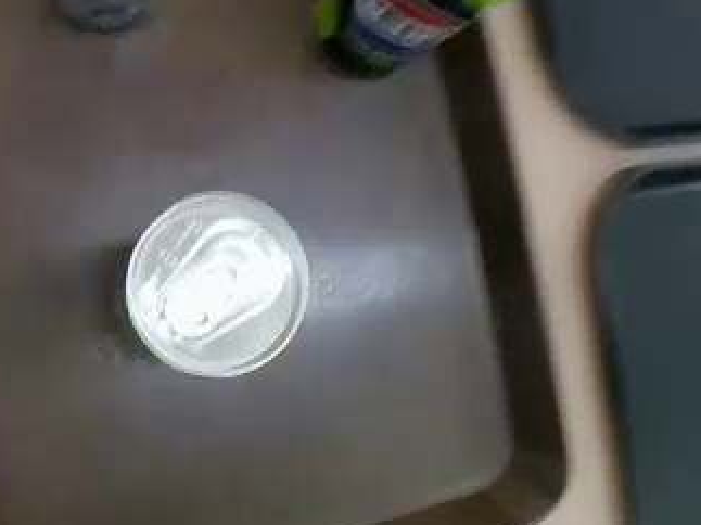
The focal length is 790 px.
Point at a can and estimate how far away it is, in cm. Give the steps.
Location: (218, 285)
Endpoints: (150, 352), (282, 220)
Span in the image = sqrt((282 - 150)**2 + (352 - 220)**2) = 187 px
Real span ~ 5.4 cm
Distance from the camera = focal length * real span / span in the image = 790 * 5.4 / 187 = 22.8 cm
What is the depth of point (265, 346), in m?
0.227
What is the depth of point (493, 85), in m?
0.358
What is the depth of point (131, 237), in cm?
32.6
